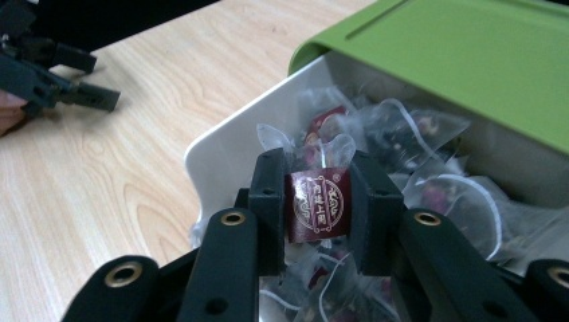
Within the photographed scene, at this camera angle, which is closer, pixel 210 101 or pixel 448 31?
pixel 448 31

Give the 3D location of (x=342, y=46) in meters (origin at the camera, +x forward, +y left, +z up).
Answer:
(0.148, -0.030, 0.058)

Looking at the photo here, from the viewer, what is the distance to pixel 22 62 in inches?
9.96

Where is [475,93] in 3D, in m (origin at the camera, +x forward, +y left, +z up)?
(0.126, -0.084, 0.029)

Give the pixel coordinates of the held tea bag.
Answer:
(329, 150)

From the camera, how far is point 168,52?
0.394 metres

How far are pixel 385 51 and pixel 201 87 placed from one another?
0.244m

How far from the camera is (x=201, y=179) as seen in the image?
0.480 ft

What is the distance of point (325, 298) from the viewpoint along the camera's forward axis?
11.6 cm

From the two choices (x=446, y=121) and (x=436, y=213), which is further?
(x=446, y=121)

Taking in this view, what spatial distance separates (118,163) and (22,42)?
155 millimetres

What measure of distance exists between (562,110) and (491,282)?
110mm

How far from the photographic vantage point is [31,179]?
267 mm

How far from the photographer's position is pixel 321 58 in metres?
0.162

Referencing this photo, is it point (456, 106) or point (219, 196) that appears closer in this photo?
point (456, 106)

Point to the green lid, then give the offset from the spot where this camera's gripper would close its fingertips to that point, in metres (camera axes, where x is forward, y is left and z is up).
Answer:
[456,63], offset (0.030, -0.076, 0.054)

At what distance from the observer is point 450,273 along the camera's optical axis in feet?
0.176

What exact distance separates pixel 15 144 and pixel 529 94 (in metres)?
0.418

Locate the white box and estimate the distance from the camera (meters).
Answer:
[222, 144], 0.143 meters

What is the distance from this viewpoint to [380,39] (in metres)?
0.158
